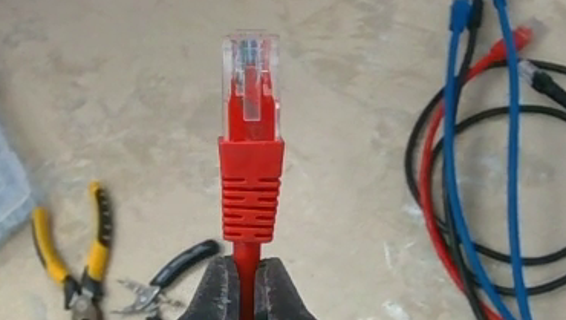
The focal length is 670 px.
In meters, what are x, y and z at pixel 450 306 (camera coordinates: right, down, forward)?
(0.109, 0.096, 0.433)

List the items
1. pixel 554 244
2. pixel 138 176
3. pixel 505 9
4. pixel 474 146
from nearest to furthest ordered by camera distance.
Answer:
pixel 554 244, pixel 474 146, pixel 505 9, pixel 138 176

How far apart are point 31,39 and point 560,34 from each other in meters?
0.485

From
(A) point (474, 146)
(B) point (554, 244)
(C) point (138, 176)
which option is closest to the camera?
(B) point (554, 244)

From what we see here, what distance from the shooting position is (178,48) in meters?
0.594

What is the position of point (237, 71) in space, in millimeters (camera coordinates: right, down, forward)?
(-9, -18, 135)

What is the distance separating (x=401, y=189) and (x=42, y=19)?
41.4cm

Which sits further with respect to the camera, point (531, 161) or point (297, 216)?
point (297, 216)

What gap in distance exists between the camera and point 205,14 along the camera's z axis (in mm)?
598

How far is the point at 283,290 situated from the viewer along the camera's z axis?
0.389 ft

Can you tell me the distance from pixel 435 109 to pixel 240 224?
373 mm

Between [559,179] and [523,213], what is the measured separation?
0.105 ft

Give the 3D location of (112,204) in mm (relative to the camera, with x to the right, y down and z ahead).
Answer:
(-144, 38, 553)

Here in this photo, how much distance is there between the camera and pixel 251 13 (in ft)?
1.909

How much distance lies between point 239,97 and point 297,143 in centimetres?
38.3

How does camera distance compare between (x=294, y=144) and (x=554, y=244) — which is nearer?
(x=554, y=244)

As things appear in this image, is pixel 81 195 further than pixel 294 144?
Yes

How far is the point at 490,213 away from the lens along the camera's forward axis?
44.8 centimetres

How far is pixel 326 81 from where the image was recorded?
1.739 ft

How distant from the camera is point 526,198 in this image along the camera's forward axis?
44.4 cm

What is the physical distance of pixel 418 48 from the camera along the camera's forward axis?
0.515 m

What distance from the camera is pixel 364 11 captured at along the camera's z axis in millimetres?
544

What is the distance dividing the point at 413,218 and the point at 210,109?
7.71 inches
